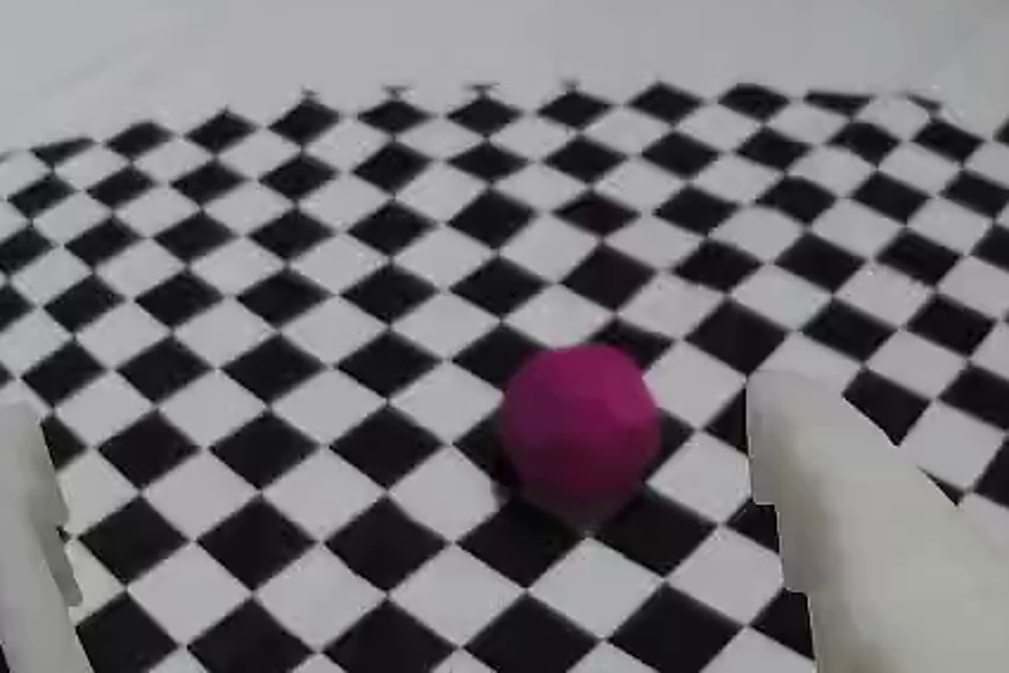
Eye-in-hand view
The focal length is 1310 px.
Width across the ball, please. In cm, please.
3.4
Depth estimate for the ball, please. In cm, please.
25.7
